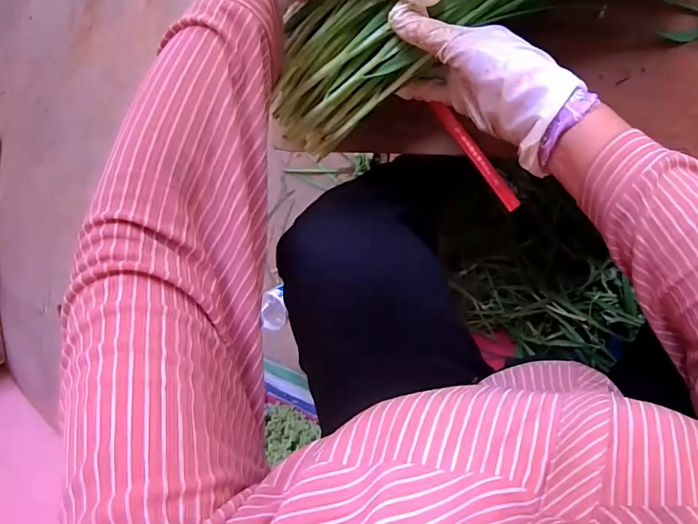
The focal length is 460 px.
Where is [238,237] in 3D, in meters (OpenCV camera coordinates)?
(-0.065, -0.014, 0.262)

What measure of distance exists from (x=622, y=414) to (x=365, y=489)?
5.32 inches

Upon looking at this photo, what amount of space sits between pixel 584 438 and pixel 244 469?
0.551ft

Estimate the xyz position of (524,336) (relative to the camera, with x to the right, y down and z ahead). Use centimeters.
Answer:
(24.9, 10.8, 62.1)

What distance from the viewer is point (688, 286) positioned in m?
0.20

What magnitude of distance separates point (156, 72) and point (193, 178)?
0.216 ft

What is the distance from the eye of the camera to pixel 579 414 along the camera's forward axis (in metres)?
0.21

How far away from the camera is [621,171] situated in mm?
214

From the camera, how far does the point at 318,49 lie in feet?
1.03

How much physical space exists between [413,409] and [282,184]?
68.9cm

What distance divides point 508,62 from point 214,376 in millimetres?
238

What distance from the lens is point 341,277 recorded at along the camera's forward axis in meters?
0.34

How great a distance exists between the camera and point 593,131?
0.22 m

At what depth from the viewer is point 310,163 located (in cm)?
84.0

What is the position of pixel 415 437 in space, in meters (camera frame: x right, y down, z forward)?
(0.030, 0.085, 0.211)

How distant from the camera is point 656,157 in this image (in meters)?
0.20

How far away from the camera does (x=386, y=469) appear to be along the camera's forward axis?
19.3cm
